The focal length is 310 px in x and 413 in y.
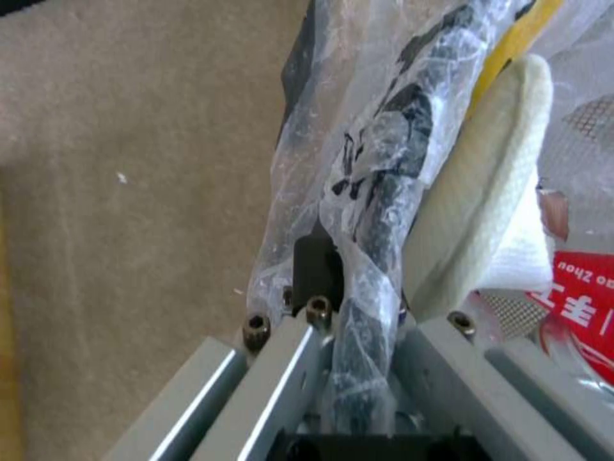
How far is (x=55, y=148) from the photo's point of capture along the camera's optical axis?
1.654 ft

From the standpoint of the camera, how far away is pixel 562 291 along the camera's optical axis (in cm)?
18.8

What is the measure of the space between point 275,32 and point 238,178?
22.7 cm

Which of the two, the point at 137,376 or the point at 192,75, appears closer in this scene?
the point at 137,376

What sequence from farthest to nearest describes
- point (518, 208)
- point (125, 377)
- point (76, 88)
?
point (76, 88)
point (125, 377)
point (518, 208)

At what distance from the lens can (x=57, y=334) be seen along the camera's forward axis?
1.405 feet

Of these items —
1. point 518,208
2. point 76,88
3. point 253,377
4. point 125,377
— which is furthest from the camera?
point 76,88

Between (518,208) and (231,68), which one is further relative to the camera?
(231,68)

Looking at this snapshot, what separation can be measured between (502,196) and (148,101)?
1.844 feet

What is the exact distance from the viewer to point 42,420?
1.322ft

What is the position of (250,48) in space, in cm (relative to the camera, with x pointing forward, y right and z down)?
(55.9, -10.1, -24.9)

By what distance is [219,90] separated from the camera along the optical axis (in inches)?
21.13

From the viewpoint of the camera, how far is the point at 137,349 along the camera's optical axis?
1.395 feet

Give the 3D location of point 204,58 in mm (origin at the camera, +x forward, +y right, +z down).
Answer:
(553, -181, -233)

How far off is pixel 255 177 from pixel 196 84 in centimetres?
17.3

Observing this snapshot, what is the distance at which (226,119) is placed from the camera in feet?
1.712

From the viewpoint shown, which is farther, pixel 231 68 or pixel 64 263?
pixel 231 68

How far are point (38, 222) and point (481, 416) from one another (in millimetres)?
603

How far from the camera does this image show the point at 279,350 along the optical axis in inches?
3.32

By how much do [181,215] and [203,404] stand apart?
43.8 centimetres

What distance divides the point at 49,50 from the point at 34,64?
32mm

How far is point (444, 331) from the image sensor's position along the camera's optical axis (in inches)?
3.54

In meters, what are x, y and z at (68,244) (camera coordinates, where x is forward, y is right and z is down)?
(0.462, -0.357, 0.013)
